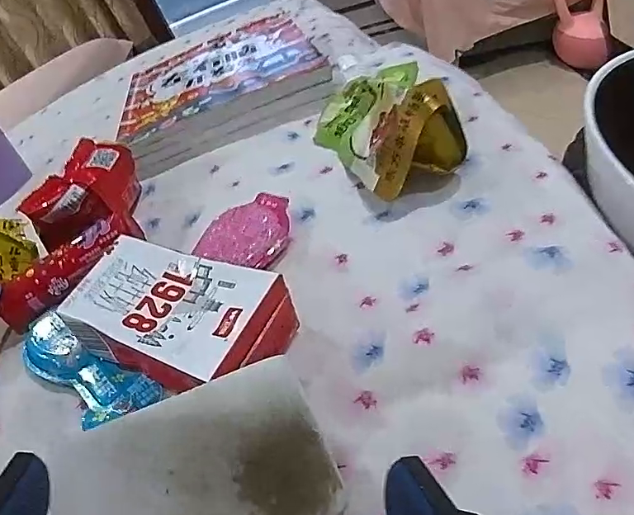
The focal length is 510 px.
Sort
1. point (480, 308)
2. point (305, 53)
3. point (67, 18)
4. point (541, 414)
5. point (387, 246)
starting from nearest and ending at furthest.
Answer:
point (541, 414) < point (480, 308) < point (387, 246) < point (305, 53) < point (67, 18)

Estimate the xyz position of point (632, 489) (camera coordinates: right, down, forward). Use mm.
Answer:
(94, 60, 113)

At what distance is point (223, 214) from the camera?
25.1 cm

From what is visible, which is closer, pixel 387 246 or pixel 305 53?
pixel 387 246

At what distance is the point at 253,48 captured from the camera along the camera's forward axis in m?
0.397

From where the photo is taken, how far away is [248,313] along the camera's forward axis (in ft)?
0.555

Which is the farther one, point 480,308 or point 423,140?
point 423,140

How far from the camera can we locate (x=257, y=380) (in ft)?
0.417

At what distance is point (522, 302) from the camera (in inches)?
6.74

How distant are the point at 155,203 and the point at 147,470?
217mm

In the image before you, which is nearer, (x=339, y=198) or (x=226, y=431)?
(x=226, y=431)

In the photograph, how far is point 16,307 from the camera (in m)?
0.241

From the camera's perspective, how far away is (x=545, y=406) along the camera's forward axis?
0.469 feet

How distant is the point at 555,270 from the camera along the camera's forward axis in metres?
0.174

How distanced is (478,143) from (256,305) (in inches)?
5.92

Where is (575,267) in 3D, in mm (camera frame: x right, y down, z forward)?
(96, 1, 170)

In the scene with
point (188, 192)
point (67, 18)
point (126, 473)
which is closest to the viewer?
point (126, 473)

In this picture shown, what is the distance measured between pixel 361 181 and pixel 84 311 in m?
0.144

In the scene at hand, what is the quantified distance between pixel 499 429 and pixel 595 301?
0.058 meters

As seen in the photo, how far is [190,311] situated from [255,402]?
0.208 feet

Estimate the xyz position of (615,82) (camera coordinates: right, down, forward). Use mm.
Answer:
(160, -95, 223)

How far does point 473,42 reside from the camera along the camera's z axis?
126.1cm

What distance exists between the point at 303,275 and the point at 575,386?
0.401ft
